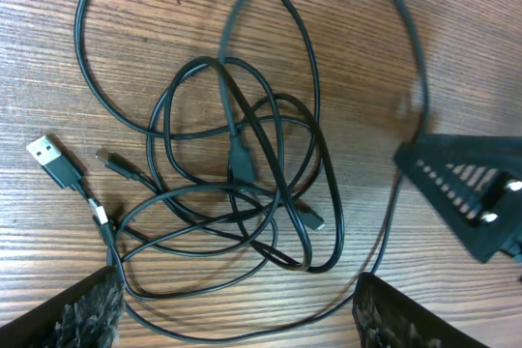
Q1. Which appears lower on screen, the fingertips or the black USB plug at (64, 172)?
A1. the fingertips

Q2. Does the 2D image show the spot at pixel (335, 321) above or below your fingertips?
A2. below

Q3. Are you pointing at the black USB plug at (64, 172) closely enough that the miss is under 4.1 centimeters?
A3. no

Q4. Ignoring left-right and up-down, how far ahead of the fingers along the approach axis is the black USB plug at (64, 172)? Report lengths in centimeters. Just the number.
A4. 8.7

